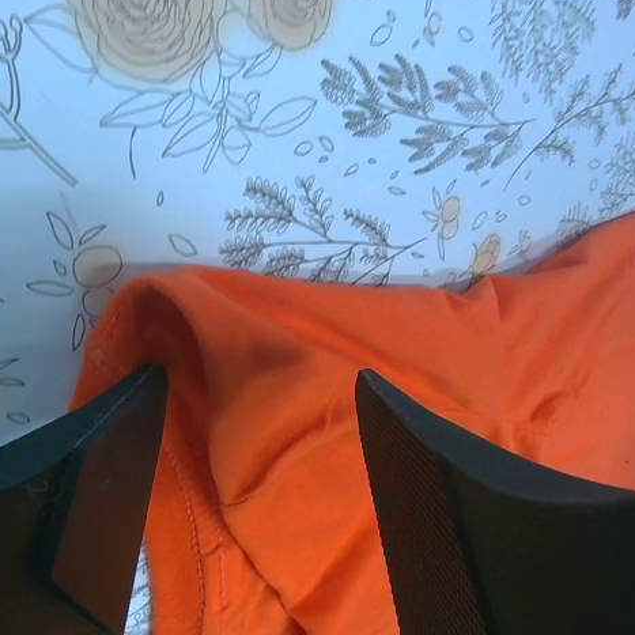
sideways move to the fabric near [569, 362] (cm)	right 17
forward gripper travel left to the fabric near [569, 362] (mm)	86
